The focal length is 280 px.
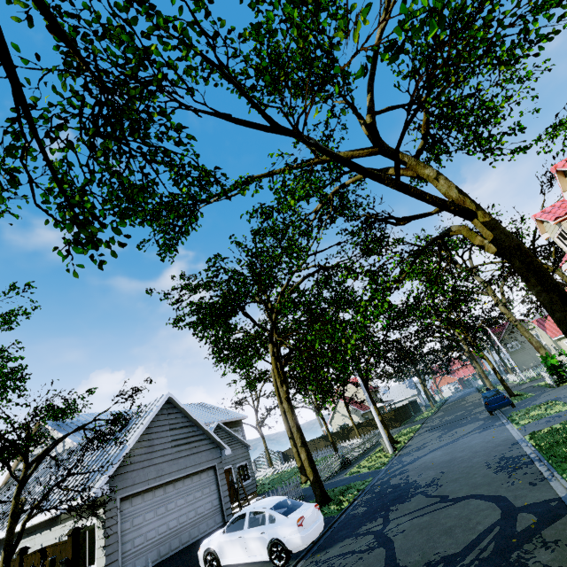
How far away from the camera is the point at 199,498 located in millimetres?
13141

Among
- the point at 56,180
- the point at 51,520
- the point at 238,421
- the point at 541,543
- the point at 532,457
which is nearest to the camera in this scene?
the point at 56,180

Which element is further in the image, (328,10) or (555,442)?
(555,442)

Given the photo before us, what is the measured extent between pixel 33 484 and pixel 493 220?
961 inches

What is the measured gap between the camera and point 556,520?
18.2 ft

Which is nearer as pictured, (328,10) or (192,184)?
(192,184)

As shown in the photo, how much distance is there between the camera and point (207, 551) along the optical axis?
9.42 metres

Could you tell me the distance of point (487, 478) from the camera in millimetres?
8938

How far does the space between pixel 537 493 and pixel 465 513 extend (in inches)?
68.7

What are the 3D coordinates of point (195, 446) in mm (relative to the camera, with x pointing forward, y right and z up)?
(14188, -4411, -8180)

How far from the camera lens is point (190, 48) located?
3.93 meters

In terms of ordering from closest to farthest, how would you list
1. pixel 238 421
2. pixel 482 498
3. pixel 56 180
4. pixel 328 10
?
pixel 56 180, pixel 482 498, pixel 328 10, pixel 238 421

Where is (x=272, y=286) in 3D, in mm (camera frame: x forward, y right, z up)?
(11180, -437, -122)

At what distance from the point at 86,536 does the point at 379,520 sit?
1037 cm

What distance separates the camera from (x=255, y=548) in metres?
8.62

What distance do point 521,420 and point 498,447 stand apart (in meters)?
4.50

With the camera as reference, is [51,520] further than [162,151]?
Yes

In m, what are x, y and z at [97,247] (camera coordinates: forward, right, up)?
(3.45, -2.26, 0.44)

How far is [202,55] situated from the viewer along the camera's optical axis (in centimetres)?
412

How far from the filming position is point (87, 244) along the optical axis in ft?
11.1

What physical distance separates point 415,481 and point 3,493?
25.5 meters

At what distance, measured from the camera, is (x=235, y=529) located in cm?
980

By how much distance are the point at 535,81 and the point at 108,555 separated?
21.0 m
